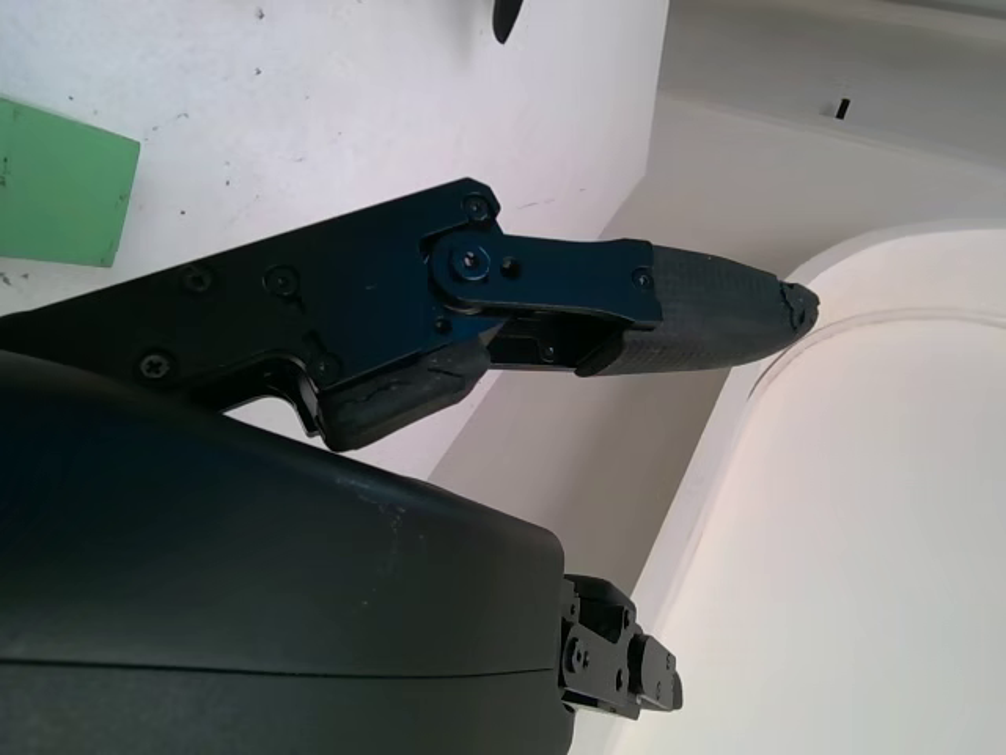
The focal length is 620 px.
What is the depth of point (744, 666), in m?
0.833
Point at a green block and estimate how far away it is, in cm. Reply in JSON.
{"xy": [60, 184], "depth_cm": 21.2}
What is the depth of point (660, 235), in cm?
129.3
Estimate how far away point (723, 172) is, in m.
1.379
